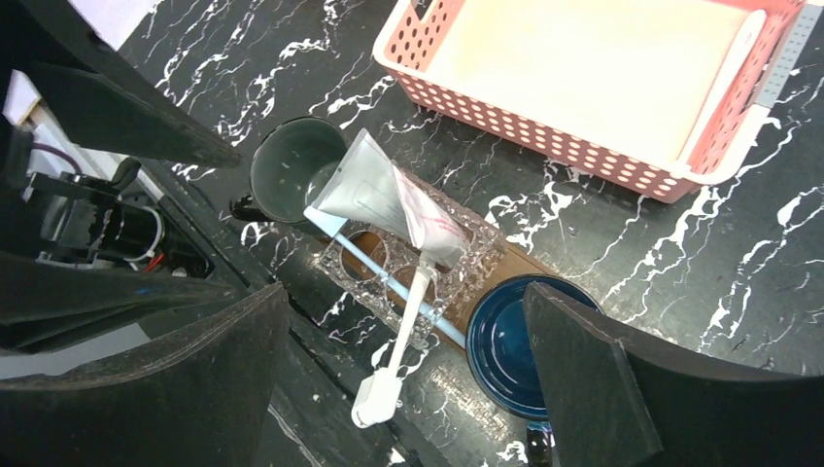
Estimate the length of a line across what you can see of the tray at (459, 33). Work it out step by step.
Physical size ≈ 28.3 cm
Edges: (414, 101), (773, 101)
Size in pixels = 773 - 414 = 359 px
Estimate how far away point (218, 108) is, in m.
0.518
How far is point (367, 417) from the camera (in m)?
0.221
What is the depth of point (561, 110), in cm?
39.6
